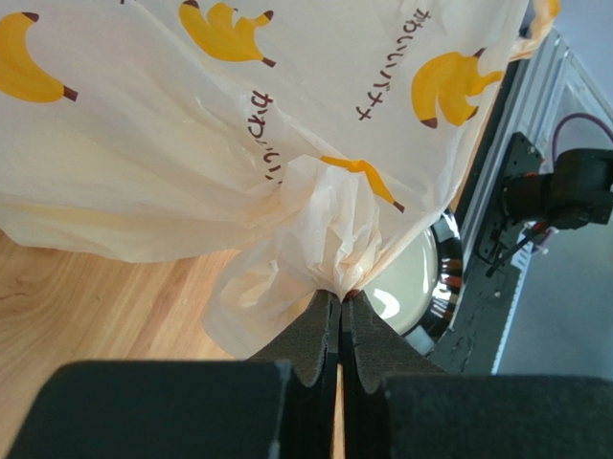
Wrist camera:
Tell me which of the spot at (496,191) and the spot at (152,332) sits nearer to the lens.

the spot at (152,332)

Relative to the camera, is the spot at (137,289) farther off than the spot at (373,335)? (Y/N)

Y

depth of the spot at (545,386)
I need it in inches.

1.2 inches

